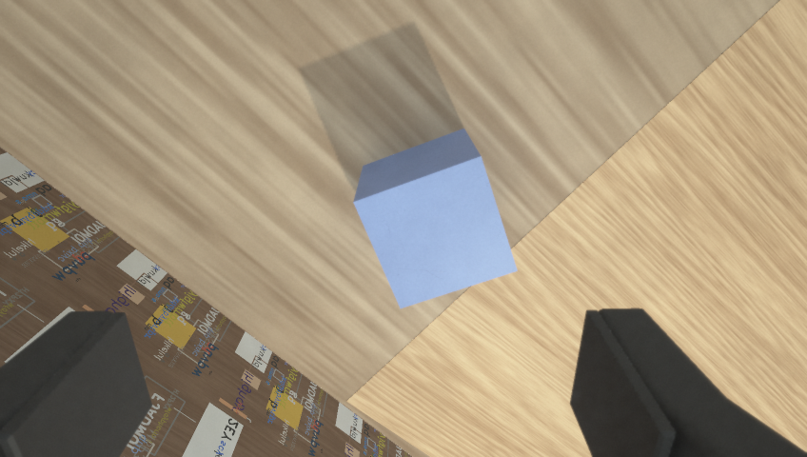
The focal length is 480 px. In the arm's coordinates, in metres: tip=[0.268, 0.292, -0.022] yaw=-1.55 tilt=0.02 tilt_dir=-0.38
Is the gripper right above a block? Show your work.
Block: pixel (433, 219)
Spot straight below the gripper: (373, 235)
Error right in the image ≈ 0.019 m
Error up in the image ≈ 0.006 m
Image right, in the arm's axes = (cos(yaw), sin(yaw)) = (cos(-1.55), sin(-1.55)) = (0.021, -1.000)
Image up, in the arm's axes = (-sin(yaw), cos(yaw)) = (1.000, 0.021)
Move = error right × image right + error up × image up = 0.019 × (0.021, -1.000) + 0.006 × (1.000, 0.021) = (0.006, -0.019) m
Target = tip + move = (0.268, 0.292) + (0.006, -0.019) = (0.274, 0.273) m
Length of the move = √(0.006² + (-0.019)²) = 0.01992 m
Lined up (within 0.02 m)? 0.01992 < 0.02, so yes
